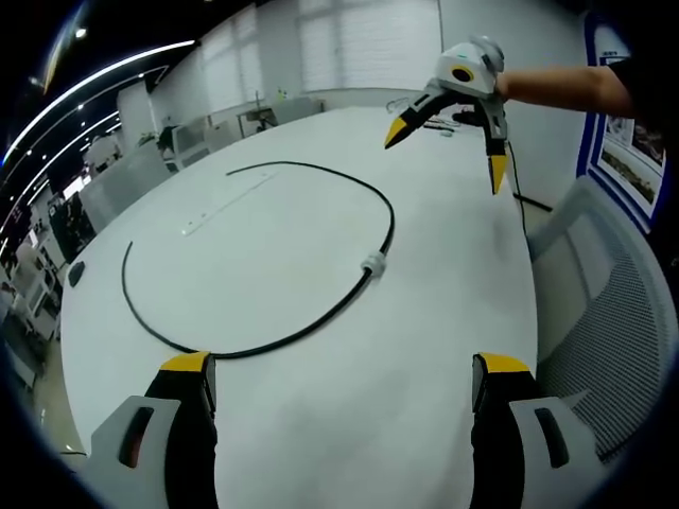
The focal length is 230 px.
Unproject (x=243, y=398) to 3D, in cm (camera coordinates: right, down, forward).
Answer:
(-9.0, 12.8, 16.0)

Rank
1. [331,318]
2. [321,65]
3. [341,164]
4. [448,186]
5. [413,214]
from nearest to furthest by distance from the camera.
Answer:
[331,318], [413,214], [448,186], [341,164], [321,65]

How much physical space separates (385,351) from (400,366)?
2.0cm

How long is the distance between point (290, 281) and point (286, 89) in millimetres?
3129

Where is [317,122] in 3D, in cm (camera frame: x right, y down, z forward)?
(-14.4, -77.3, 112.1)

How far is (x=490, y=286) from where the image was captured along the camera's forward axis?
0.231 meters

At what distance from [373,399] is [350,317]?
8.7cm

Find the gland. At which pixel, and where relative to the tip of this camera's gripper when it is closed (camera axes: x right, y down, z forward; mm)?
[372, 265], offset (31, -49, 141)

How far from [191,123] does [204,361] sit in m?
3.002

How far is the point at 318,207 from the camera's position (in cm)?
38.3

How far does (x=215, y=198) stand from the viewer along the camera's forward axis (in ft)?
1.514

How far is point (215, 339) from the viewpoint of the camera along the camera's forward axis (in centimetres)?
20.4

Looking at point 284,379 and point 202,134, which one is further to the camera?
point 202,134

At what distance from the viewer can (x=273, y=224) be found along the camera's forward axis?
354 mm

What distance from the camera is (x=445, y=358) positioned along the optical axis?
0.178 metres

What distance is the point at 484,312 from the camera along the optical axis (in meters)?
0.207

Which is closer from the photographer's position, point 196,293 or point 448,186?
point 196,293

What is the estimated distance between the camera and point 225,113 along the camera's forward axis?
2932 millimetres
